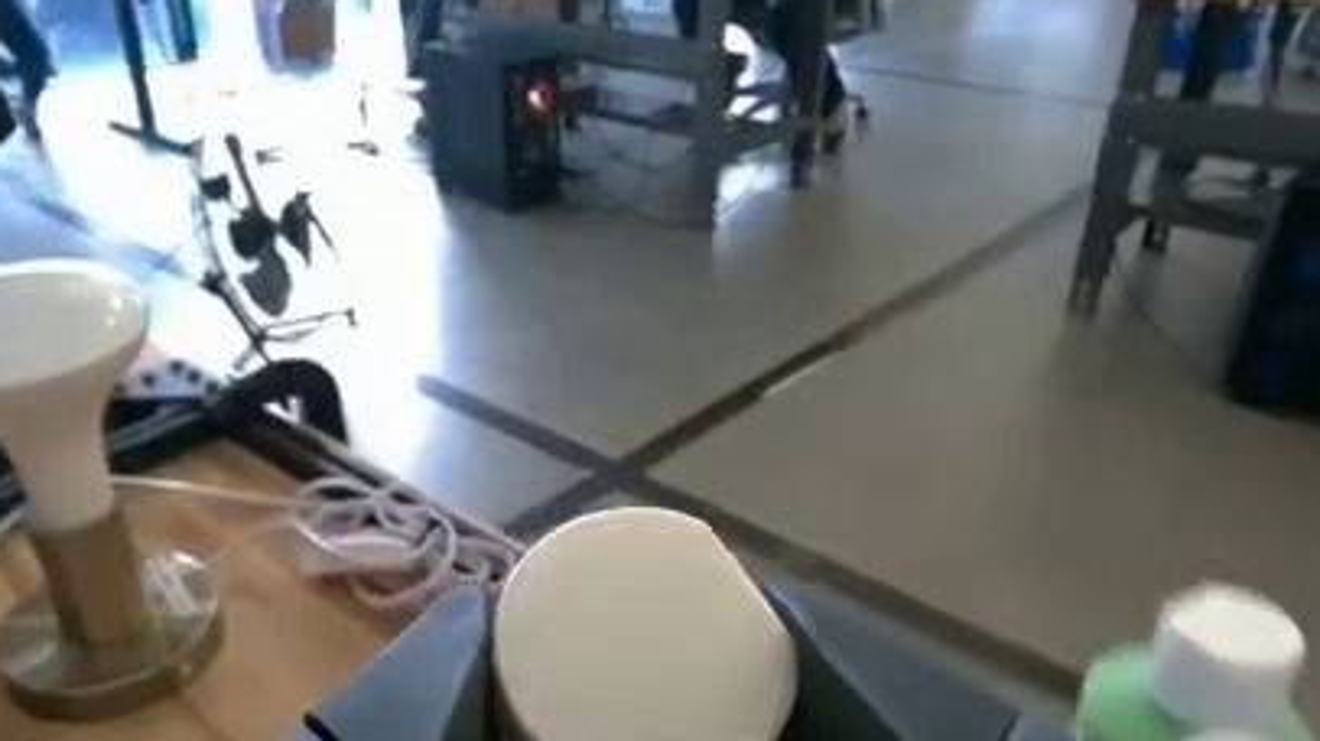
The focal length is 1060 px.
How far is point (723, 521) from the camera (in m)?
2.055
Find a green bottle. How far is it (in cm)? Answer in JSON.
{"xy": [1181, 684], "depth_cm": 23.6}
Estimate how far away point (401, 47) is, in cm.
446.4
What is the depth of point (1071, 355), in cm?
258.9
